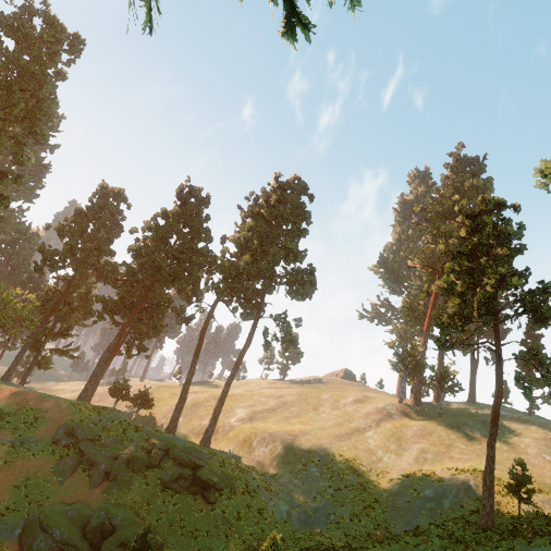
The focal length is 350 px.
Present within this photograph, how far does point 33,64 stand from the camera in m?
43.3

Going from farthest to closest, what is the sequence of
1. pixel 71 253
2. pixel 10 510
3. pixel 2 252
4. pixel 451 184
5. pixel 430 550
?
1. pixel 2 252
2. pixel 451 184
3. pixel 71 253
4. pixel 10 510
5. pixel 430 550

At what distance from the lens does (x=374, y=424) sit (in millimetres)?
43233

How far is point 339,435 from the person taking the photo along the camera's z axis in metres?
39.9

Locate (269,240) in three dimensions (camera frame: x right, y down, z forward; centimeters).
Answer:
(-84, -430, 4371)

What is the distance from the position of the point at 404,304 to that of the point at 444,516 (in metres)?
44.4

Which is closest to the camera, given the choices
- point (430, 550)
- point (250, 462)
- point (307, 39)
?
point (307, 39)

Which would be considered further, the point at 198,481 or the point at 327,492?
the point at 327,492

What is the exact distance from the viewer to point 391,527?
25595mm

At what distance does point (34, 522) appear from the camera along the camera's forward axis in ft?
67.1

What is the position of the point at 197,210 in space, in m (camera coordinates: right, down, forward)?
(-10.15, -8.26, 44.98)

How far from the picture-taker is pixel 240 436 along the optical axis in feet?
133

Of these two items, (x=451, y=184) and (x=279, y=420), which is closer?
(x=279, y=420)

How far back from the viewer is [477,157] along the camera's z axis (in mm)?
64839

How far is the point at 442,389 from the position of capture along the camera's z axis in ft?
161

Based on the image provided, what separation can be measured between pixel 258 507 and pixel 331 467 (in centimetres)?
911

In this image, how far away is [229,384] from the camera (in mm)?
39494

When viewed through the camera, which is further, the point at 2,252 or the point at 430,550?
the point at 2,252

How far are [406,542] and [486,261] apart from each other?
1974 centimetres

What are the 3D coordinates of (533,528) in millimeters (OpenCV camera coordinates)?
(15753, 15589, 21549)

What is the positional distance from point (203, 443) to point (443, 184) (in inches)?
2398

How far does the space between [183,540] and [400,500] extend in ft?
56.1

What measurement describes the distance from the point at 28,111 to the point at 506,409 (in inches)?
2925
